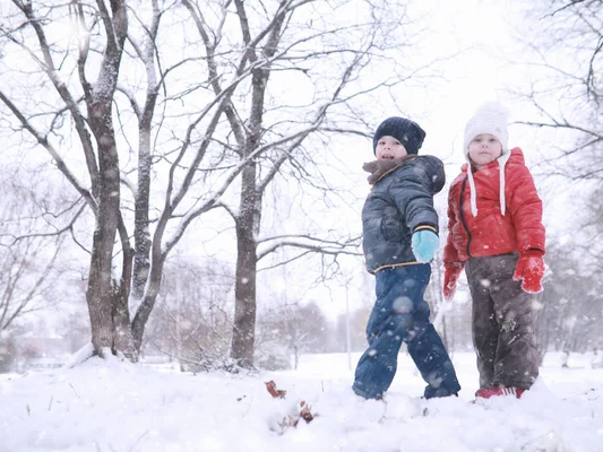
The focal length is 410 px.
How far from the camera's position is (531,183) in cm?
238

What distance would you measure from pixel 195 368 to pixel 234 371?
48.4 inches

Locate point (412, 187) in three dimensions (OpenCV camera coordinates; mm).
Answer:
(631, -222, 2283)

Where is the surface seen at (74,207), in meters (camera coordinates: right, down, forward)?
(-3.82, -0.31, 6.94)

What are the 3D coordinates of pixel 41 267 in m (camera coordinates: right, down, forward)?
(-10.69, 1.70, 17.00)

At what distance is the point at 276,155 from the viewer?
20.5 feet

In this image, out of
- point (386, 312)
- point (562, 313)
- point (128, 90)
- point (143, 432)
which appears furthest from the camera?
point (562, 313)

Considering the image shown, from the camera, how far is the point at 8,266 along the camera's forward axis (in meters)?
16.9

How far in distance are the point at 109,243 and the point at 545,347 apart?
3070 cm

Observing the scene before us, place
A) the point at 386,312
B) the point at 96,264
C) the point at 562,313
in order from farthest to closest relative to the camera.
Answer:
1. the point at 562,313
2. the point at 96,264
3. the point at 386,312

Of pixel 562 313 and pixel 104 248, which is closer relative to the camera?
pixel 104 248

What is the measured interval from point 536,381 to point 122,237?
430 centimetres

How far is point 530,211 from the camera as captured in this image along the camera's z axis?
2.28 m

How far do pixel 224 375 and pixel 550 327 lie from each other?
108 feet

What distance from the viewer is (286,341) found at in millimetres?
32002

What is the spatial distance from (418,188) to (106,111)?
3.69 m

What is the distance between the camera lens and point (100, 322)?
4.09 metres

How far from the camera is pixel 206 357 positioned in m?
5.11

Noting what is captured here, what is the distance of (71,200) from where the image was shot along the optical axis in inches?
268

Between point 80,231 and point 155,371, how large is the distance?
13.4 ft

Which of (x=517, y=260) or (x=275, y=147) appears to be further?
(x=275, y=147)

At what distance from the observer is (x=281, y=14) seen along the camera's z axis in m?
5.19

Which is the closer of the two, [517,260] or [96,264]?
[517,260]
